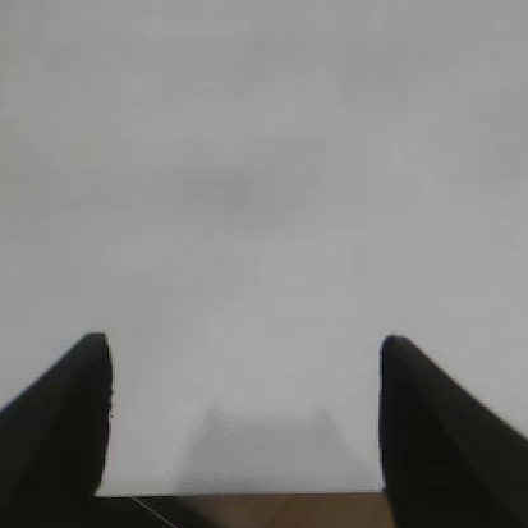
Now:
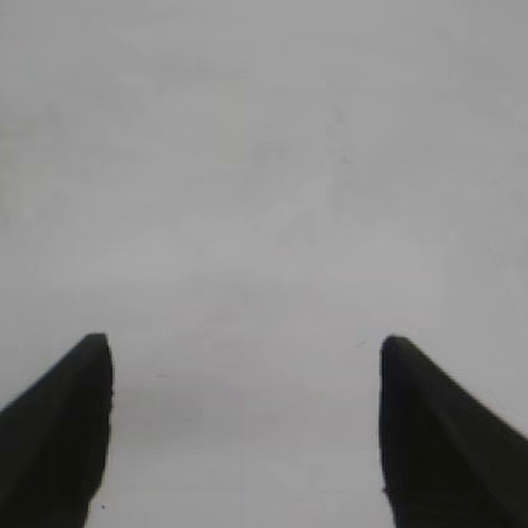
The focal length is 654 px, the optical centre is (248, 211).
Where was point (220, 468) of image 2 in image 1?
[216, 386]
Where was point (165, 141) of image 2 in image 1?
[155, 18]
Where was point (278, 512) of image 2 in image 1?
[268, 427]
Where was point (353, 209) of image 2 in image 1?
[357, 108]
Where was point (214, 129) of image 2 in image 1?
[208, 3]
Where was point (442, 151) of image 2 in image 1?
[461, 35]
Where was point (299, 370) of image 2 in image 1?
[293, 291]
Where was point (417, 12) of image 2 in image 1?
out of view
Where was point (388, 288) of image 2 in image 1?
[386, 203]
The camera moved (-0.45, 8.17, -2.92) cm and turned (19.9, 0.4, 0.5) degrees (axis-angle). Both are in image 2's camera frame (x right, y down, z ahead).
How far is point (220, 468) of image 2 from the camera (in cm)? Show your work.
Match in image 1: (216, 386)
Lens distortion: small
With the camera's turn undone = (216, 386) rotated by (-19.9, -0.4, -0.5) degrees = (208, 667)
Disparity in y = 667 − 468 = 199 px
Pixels from centre = 667 − 211 = 456 px
Depth = (focal length × move down − pixels from centre × move ahead) ÷ disparity = (654 × 8.17 − 456 × (-2.92)) ÷ 199 = (5343.18 − (-1331.52)) ÷ 199 = 6674.7 ÷ 199 = 33.5 cm
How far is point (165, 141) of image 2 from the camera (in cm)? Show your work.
Match in image 1: (155, 18)
Lens distortion: small
With the camera's turn undone = (155, 18) rotated by (-19.9, -0.4, -0.5) degrees = (153, 251)
Disparity in y = 251 − 141 = 110 px
Pixels from centre = 251 − 211 = 40 px
Depth = (focal length × move down − pixels from centre × move ahead) ÷ disparity = (654 × 8.17 − 40 × (-2.92)) ÷ 110 = (5343.18 − (-116.8)) ÷ 110 = 5459.98 ÷ 110 = 49.6 cm
